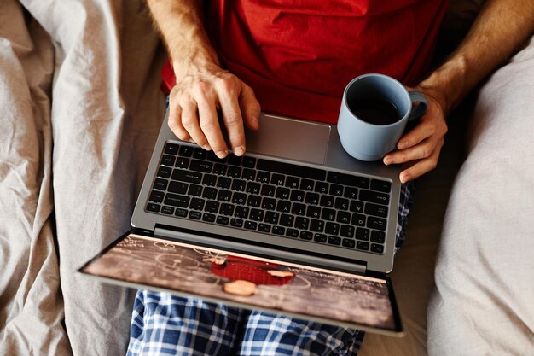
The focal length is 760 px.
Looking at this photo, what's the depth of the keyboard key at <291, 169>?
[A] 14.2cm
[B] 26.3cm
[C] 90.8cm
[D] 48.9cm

[C] 90.8cm

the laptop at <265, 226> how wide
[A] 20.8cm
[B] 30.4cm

[B] 30.4cm

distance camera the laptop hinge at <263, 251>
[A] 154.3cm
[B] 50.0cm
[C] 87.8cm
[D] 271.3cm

[C] 87.8cm

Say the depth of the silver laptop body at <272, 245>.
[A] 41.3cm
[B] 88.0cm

[B] 88.0cm

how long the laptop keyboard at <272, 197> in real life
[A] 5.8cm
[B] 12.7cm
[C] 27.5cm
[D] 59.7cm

[C] 27.5cm

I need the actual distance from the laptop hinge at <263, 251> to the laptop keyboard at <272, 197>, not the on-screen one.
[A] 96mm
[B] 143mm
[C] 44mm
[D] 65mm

[D] 65mm

